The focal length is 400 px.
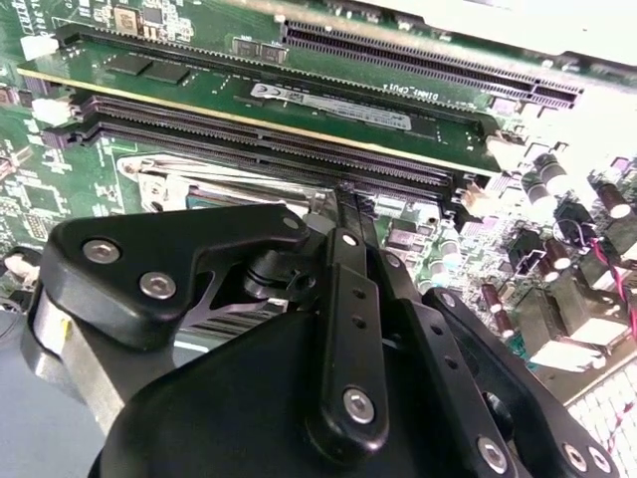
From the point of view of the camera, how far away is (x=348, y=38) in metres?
0.110

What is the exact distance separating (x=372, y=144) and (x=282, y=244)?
36 mm

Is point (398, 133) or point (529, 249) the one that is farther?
point (529, 249)

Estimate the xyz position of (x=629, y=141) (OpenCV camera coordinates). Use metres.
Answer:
(0.105, -0.032, 0.131)

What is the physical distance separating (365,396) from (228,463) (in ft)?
0.076

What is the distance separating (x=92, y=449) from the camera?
194 mm

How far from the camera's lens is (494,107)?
0.127 meters

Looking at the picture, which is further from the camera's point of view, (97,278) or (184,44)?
(184,44)

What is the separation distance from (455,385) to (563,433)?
2.8 centimetres

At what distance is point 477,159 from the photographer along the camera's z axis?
0.111m

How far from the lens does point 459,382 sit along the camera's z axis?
0.077m

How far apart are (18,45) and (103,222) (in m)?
0.099

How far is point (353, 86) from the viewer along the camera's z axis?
129mm

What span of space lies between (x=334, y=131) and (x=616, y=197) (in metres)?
0.105

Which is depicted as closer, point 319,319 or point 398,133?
point 319,319

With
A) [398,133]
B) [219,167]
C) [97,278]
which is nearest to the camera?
[97,278]

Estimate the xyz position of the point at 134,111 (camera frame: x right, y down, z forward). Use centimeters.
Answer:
(-6.5, -4.5, 13.9)

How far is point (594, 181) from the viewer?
0.142 metres

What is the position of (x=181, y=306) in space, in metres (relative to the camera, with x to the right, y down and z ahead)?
(-0.024, 0.012, 0.071)

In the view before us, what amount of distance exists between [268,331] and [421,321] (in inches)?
1.44

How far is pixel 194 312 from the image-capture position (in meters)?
0.091

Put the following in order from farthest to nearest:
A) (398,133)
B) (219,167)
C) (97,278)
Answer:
(219,167) > (398,133) > (97,278)

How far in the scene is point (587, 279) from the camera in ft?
0.522
